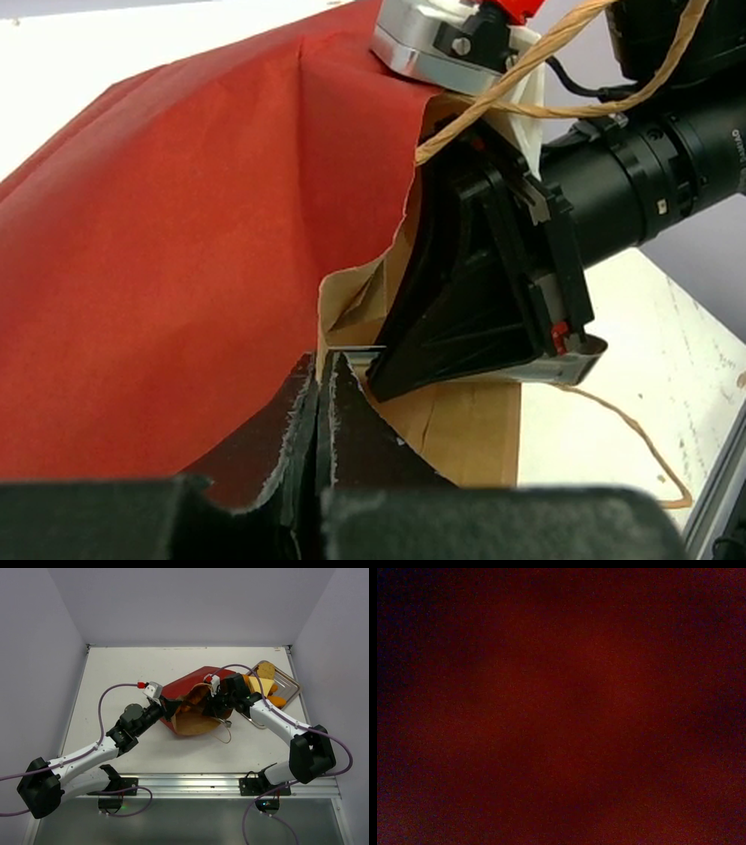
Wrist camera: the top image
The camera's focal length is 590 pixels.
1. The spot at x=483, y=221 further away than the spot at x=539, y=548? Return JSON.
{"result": true}
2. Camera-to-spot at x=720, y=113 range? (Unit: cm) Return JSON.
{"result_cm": 22.5}
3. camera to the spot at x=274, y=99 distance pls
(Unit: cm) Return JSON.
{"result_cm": 19.5}
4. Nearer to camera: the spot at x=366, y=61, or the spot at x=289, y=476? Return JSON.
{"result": "spot at x=289, y=476"}
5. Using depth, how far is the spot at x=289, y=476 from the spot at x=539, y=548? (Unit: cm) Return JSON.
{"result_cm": 5.0}
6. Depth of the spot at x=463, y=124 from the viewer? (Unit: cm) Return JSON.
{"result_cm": 19.8}
